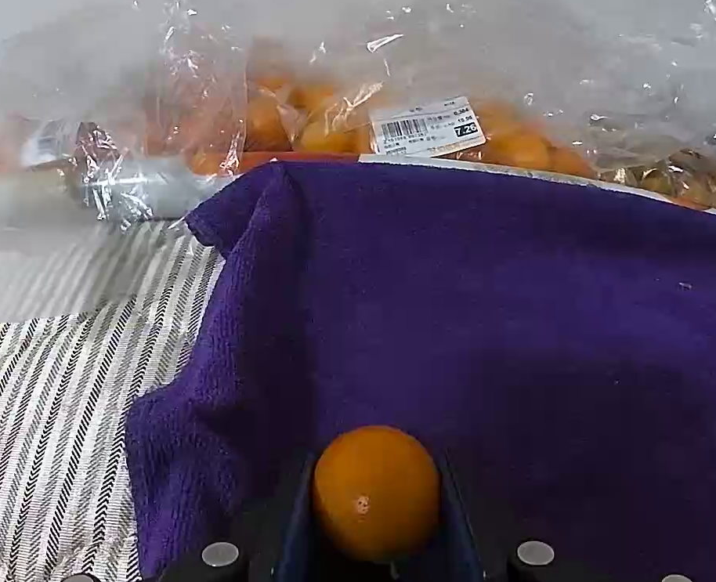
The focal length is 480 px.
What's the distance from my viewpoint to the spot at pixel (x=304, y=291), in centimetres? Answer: Seen from the camera, the spot at pixel (x=304, y=291) lies at a depth of 17.4 centimeters.
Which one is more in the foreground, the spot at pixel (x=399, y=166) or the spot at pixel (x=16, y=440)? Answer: Between the spot at pixel (x=399, y=166) and the spot at pixel (x=16, y=440), the one closer to the camera is the spot at pixel (x=16, y=440).
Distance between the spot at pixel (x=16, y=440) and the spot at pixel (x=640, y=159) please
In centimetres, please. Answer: The vector from the spot at pixel (x=16, y=440) to the spot at pixel (x=640, y=159) has a length of 34.6 centimeters.
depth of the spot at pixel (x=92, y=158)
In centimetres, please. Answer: From the viewpoint of this photo, the spot at pixel (x=92, y=158) is 20.7 centimeters away.
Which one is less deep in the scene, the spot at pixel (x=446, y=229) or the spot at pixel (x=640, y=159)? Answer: Between the spot at pixel (x=446, y=229) and the spot at pixel (x=640, y=159), the one more in the foreground is the spot at pixel (x=446, y=229).
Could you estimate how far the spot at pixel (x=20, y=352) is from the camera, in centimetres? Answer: The z-distance from the camera to the spot at pixel (x=20, y=352) is 16.7 centimeters.
